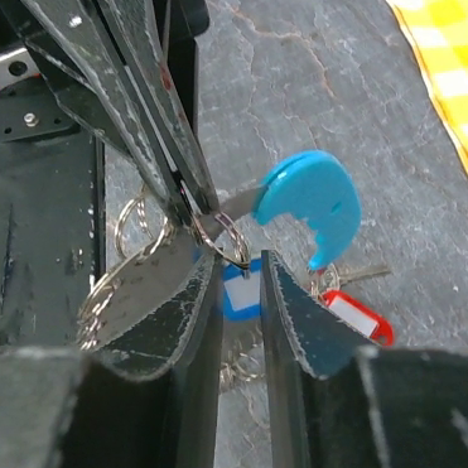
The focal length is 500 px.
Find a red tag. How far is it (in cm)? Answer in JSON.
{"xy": [375, 326], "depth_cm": 28.6}
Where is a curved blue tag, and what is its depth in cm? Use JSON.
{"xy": [310, 187], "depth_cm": 16.8}
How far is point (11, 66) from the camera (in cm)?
17.0
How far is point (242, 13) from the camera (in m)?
0.44
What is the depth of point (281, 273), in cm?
12.7
